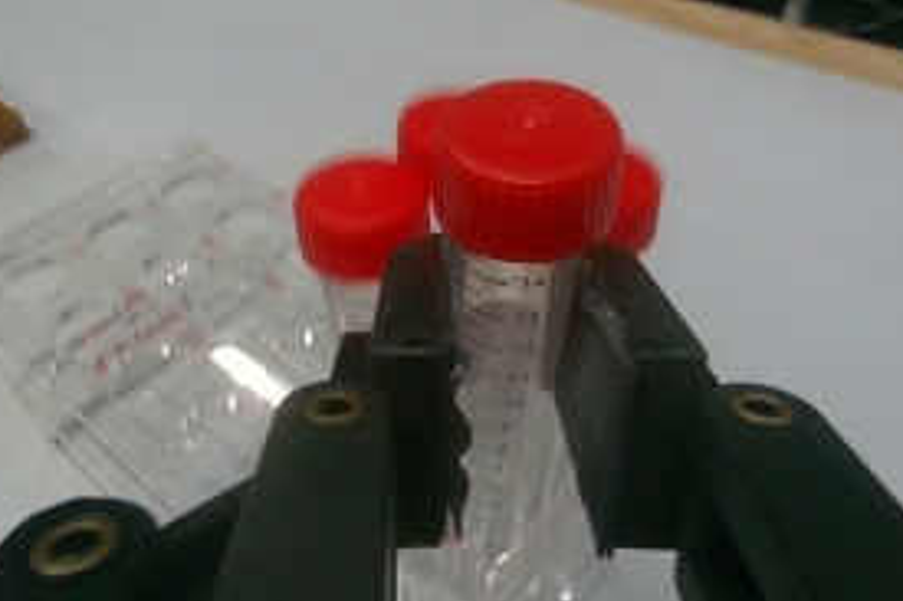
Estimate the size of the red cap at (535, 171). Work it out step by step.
True size ≈ 1.9 cm
Edges: (438, 158), (617, 183)
Size in the image = √((617 − 438)² + (183 − 158)²) = 181 px
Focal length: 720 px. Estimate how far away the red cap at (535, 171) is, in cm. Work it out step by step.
Distance = focal length × true size / size in the image = 720 × 1.9 / 181 = 7.6 cm
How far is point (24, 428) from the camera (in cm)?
22.7
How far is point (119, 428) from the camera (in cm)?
14.8
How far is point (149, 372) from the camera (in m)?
0.157
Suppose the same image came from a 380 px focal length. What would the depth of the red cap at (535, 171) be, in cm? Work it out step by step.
Distance = focal length × true size / size in the image = 380 × 1.9 / 181 = 4.0 cm
